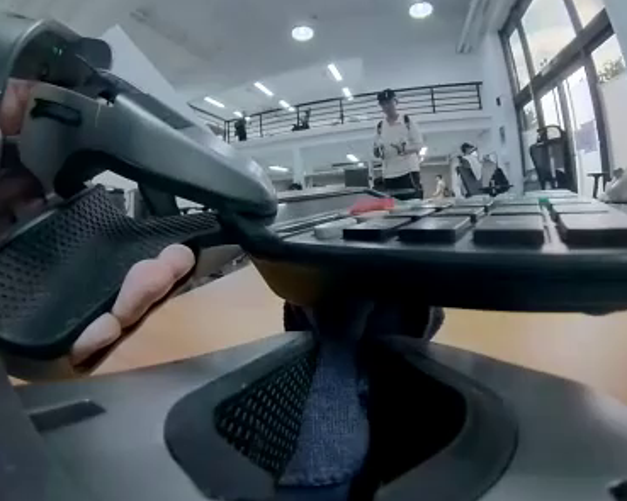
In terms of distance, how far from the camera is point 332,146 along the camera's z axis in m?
6.188

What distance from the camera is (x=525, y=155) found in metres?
3.658

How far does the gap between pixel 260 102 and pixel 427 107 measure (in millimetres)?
4558

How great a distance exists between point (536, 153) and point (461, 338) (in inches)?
91.48

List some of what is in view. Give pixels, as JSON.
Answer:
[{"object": "cloth", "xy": [310, 452]}]

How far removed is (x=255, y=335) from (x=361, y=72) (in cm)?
690.8

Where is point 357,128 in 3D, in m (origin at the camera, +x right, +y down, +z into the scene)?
(1.030, -2.948, 5.639)

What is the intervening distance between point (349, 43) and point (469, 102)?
3.379 m

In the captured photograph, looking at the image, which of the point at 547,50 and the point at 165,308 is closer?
the point at 165,308

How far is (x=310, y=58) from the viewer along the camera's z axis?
5.461 m

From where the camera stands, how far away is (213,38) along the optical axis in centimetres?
498.0

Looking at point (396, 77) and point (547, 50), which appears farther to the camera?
point (396, 77)

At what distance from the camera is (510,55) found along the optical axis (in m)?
3.350

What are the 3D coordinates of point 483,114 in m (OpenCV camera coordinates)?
(3.834, -3.016, 4.487)

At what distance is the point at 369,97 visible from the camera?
18.388ft

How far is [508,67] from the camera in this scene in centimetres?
349.9

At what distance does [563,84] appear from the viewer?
2.173 metres

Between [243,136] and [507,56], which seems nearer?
[507,56]
